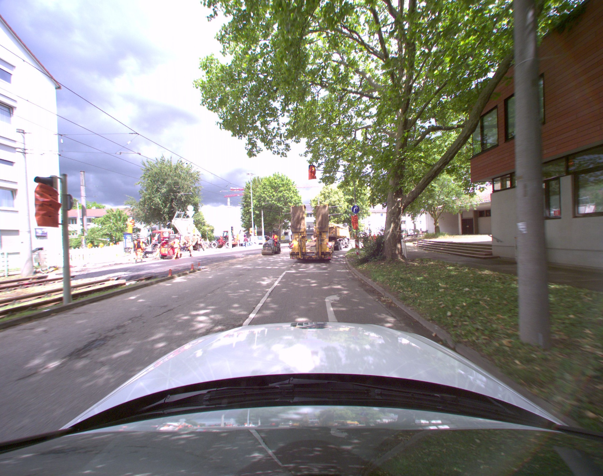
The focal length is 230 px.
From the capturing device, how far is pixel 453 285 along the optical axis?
5.51 m

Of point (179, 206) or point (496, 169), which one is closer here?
point (496, 169)

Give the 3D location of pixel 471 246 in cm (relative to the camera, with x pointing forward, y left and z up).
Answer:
(1396, -1027, -61)

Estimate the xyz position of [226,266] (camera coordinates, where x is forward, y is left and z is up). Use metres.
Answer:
(12.61, 4.40, -1.64)

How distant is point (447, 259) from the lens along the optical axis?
38.1 feet

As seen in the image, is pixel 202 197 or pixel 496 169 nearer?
pixel 496 169

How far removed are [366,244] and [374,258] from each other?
865 millimetres

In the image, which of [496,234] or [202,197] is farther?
[202,197]

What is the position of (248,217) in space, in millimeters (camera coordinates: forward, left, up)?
(49736, 12588, 4126)

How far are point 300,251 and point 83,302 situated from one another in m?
9.42

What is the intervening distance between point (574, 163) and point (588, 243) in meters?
2.87

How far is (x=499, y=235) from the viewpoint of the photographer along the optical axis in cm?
1119

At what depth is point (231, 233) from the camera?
29.9 meters

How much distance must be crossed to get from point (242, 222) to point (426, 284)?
174 ft

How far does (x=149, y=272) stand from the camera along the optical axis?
10647mm

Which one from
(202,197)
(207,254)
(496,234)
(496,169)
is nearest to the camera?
(496,169)

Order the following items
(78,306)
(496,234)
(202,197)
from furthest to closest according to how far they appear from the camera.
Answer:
(202,197), (496,234), (78,306)

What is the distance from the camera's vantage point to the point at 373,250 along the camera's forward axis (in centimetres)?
1041

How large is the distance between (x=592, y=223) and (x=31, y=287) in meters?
20.0

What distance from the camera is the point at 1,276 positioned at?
1016 cm

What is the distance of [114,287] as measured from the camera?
25.8 feet

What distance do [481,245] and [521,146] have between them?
1346 cm

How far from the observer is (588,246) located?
25.1ft
